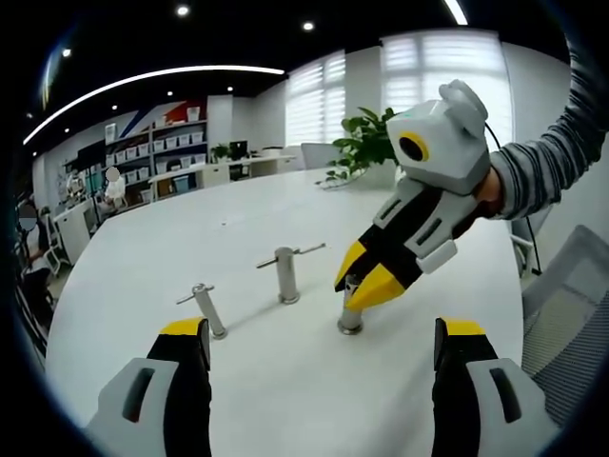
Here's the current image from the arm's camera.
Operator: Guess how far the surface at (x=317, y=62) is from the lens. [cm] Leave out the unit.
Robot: 291.0
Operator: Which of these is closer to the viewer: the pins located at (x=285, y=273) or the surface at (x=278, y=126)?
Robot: pins located at (x=285, y=273)
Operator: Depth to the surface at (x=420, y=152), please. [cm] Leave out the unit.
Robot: 12.3
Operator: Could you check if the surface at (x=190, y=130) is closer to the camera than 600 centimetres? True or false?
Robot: true
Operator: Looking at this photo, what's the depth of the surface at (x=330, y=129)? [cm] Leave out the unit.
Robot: 316.8
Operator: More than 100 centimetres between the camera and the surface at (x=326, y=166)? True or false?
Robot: true
